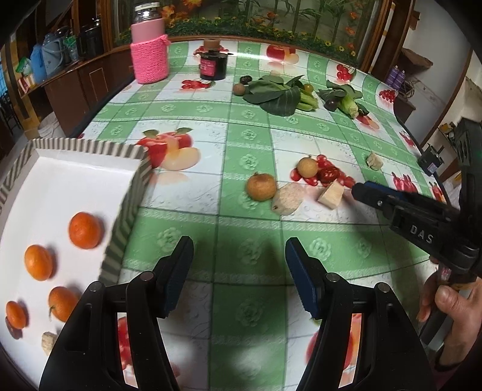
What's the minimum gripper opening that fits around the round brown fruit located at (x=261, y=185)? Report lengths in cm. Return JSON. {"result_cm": 2.8}
